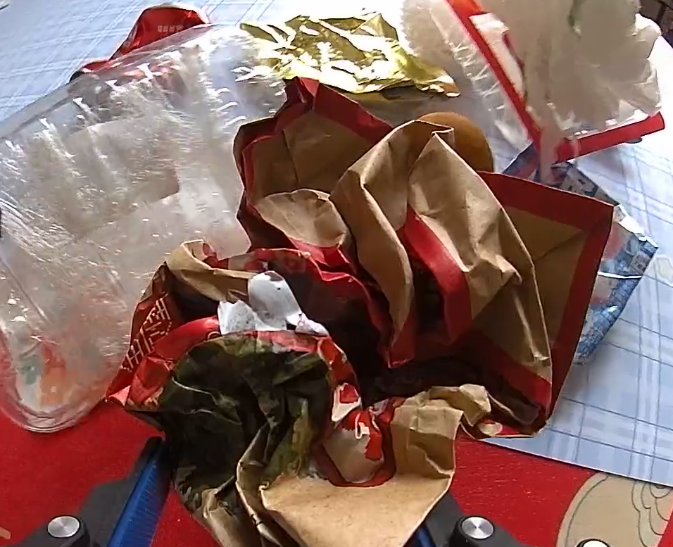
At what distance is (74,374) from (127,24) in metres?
0.36

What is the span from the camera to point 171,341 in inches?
3.92

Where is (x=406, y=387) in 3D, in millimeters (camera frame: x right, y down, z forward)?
(18, 29, 108)

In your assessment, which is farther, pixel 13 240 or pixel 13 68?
pixel 13 68

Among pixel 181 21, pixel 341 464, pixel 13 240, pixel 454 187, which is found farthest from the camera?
pixel 181 21

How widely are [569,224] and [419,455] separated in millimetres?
71

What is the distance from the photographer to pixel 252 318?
0.10m

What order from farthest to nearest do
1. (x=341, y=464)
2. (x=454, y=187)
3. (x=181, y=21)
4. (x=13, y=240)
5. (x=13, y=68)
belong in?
(x=13, y=68) > (x=181, y=21) > (x=13, y=240) > (x=454, y=187) > (x=341, y=464)

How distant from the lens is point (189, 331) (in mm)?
99

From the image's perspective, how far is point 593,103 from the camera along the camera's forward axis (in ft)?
0.57

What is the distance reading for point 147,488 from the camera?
84mm

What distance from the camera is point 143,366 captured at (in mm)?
98

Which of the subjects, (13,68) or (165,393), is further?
(13,68)

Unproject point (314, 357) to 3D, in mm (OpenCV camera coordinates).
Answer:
(-5, 18, 93)

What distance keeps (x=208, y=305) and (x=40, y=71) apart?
0.39m

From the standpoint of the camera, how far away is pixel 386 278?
107 millimetres

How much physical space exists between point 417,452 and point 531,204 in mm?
71

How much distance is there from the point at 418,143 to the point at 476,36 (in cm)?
12.5

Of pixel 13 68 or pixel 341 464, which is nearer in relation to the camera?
pixel 341 464

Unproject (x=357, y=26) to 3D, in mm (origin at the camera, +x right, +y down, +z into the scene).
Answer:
(22, -187, 290)

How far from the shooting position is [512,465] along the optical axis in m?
0.16

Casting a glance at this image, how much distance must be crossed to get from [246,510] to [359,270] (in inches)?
2.56

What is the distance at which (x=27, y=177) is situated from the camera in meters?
0.15
